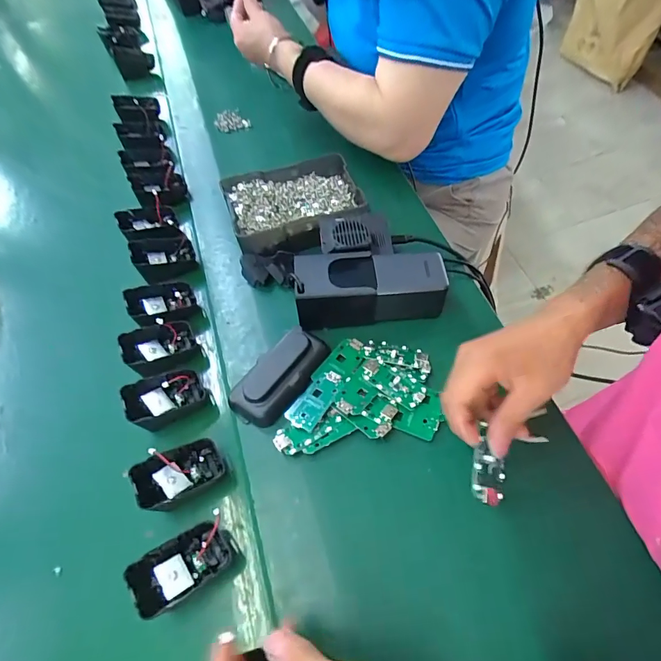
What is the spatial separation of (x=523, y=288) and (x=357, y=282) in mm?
1153

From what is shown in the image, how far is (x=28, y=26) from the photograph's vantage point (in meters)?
1.43

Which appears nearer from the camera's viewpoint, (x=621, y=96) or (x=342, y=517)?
(x=342, y=517)

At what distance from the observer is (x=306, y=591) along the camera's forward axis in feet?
0.98

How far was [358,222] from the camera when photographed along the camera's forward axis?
451 millimetres

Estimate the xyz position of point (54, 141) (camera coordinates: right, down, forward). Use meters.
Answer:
(-0.673, -0.459, 1.091)

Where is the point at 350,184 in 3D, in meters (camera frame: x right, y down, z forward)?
(0.028, -0.185, 0.531)

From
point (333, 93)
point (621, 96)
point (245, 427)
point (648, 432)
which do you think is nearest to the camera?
point (648, 432)

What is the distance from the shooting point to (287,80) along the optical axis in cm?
60.9

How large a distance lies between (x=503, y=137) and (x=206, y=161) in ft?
1.54

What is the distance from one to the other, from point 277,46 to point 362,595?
0.66 metres

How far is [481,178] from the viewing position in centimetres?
66.3

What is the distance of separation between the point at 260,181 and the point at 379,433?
365 mm

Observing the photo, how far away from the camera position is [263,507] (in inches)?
13.31

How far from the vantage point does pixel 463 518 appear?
0.32 metres

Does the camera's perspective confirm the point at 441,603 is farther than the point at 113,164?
No

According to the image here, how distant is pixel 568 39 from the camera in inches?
73.03

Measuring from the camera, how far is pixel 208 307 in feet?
1.55

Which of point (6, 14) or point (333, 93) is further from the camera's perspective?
point (6, 14)

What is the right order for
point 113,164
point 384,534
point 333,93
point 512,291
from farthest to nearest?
point 512,291, point 113,164, point 333,93, point 384,534

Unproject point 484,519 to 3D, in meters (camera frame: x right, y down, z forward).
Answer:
(0.130, 0.159, 0.313)

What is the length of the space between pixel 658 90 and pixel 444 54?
215.7 centimetres

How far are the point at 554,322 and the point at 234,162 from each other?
0.58m
